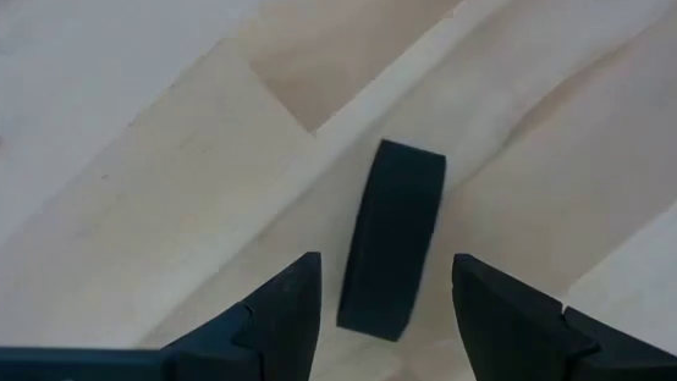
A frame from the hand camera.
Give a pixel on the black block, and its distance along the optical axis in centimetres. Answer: (394,238), 12 cm
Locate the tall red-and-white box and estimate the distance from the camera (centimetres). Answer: I can't answer that: there isn't a tall red-and-white box in the photo.
